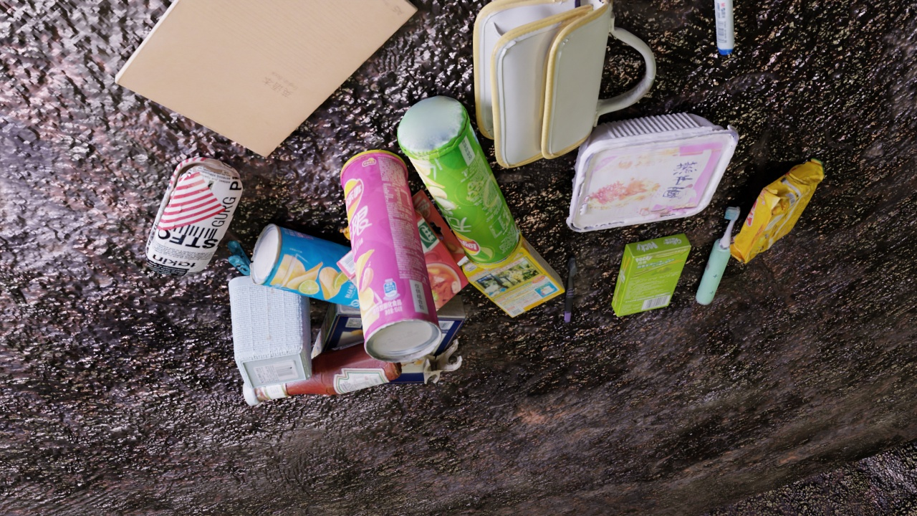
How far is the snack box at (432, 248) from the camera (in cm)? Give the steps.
Endpoints: (352, 282), (436, 209)
Actual size ≈ 12.4 cm
Size in the image = sqrt((436 - 352)^2 + (282 - 209)^2) = 111 px
Focal length ≈ 660 px
Distance = focal length * actual size / size in the image = 660 * 12.4 / 111 = 73.7 cm
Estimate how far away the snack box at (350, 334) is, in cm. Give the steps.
Endpoints: (313, 349), (457, 338)
Actual size ≈ 20.3 cm
Size in the image = sqrt((457 - 313)^2 + (349 - 338)^2) = 144 px
Distance = focal length * actual size / size in the image = 660 * 20.3 / 144 = 93.0 cm
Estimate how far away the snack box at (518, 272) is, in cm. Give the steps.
Endpoints: (459, 263), (564, 290)
Actual size ≈ 14.5 cm
Size in the image = sqrt((564 - 459)^2 + (290 - 263)^2) = 108 px
Distance = focal length * actual size / size in the image = 660 * 14.5 / 108 = 88.6 cm
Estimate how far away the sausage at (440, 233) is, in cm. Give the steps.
Endpoints: (340, 229), (458, 240)
Actual size ≈ 14.0 cm
Size in the image = sqrt((458 - 340)^2 + (240 - 229)^2) = 119 px
Distance = focal length * actual size / size in the image = 660 * 14.0 / 119 = 77.6 cm
